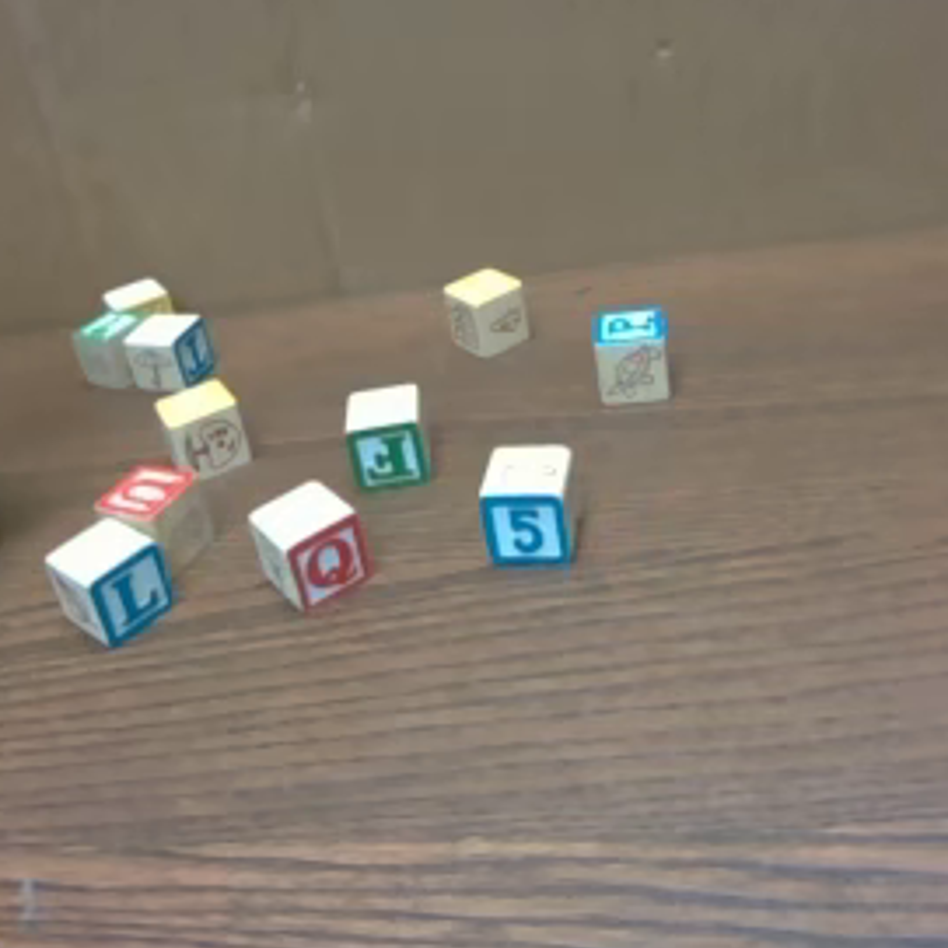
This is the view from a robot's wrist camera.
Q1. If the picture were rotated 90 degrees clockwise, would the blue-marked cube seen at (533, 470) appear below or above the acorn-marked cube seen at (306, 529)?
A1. Below.

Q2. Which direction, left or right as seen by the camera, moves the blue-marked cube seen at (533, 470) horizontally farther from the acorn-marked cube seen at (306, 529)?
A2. Right.

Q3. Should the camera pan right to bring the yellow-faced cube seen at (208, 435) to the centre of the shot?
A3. No.

